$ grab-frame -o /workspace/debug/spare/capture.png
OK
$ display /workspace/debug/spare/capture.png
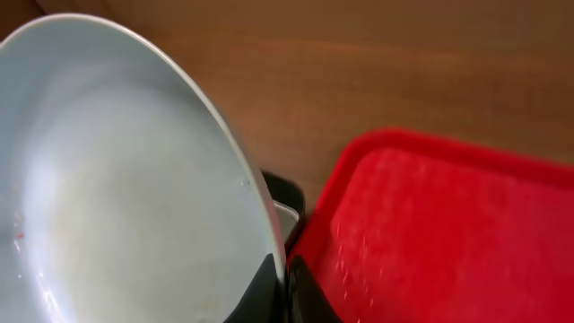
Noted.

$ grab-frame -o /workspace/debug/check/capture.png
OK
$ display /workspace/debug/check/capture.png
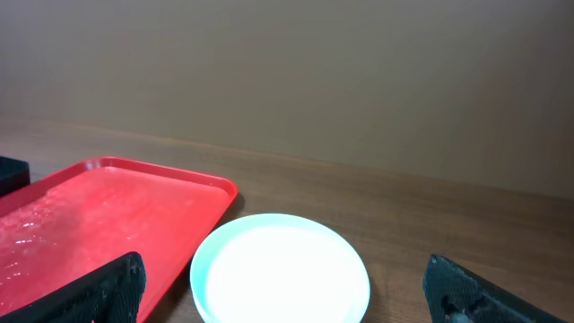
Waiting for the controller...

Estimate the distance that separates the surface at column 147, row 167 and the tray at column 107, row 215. That's roughly 0.129 m.
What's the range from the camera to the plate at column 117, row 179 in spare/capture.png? About 0.121 m.
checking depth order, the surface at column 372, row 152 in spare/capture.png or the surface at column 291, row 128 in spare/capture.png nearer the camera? Should be the surface at column 372, row 152 in spare/capture.png.
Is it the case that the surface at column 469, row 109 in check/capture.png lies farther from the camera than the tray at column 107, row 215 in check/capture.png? Yep.
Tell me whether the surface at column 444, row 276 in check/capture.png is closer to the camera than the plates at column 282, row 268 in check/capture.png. Yep.
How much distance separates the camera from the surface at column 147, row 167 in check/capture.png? The surface at column 147, row 167 in check/capture.png sits about 0.512 m away.
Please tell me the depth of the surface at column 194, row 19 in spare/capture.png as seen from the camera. Approximately 0.528 m.
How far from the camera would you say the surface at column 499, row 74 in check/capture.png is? That's 0.495 m.
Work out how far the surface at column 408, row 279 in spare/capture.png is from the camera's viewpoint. Close to 0.217 m.
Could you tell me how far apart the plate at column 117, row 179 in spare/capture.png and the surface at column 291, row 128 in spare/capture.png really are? That's roughly 0.238 m.
